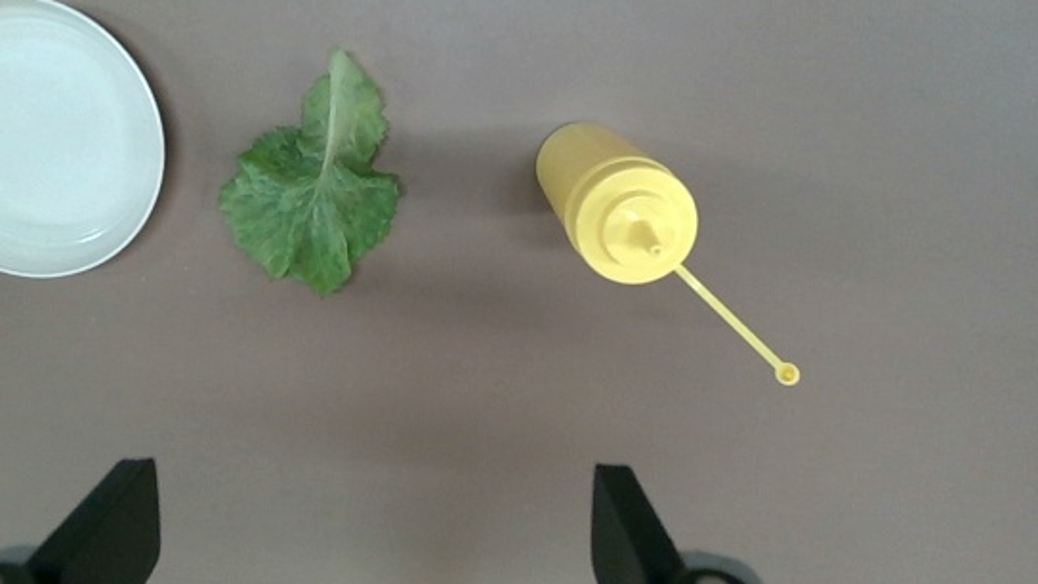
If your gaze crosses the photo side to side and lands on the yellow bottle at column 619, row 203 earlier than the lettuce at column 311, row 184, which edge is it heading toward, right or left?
left
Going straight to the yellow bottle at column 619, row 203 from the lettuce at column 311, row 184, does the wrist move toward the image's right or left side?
right
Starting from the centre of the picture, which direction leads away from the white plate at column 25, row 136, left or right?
right
